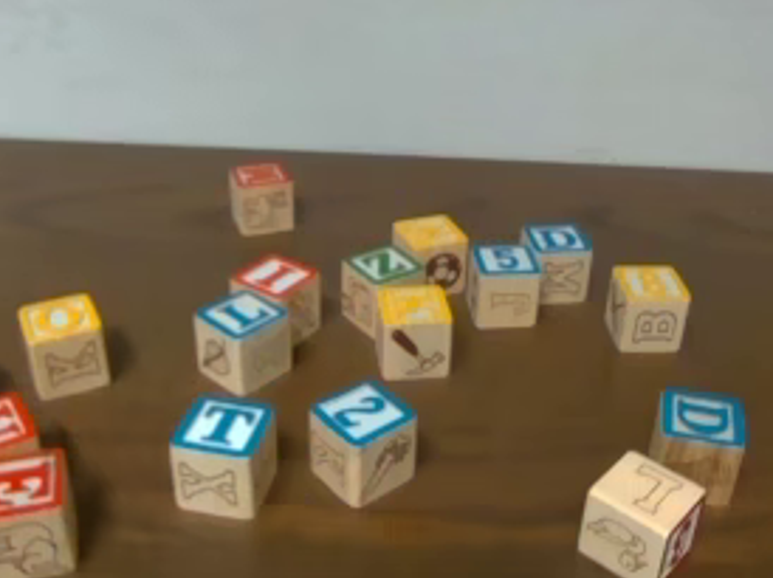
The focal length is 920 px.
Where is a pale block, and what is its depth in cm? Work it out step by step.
Location: (644, 503)
Endpoints: (612, 570), (667, 468)
Span in the image = sqrt((667 - 612)^2 + (570 - 468)^2) = 116 px
Real span ≈ 4.0 cm
Depth = focal length * real span / span in the image = 920 * 4.0 / 116 = 31.7 cm
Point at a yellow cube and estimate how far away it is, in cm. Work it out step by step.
Location: (60, 322)
Endpoints: (55, 301), (76, 391)
Span in the image = sqrt((76 - 55)^2 + (391 - 301)^2) = 92 px
Real span ≈ 3.9 cm
Depth = focal length * real span / span in the image = 920 * 3.9 / 92 = 39.0 cm
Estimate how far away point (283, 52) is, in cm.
59.1
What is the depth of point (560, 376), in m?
0.416
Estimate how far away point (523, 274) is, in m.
0.436
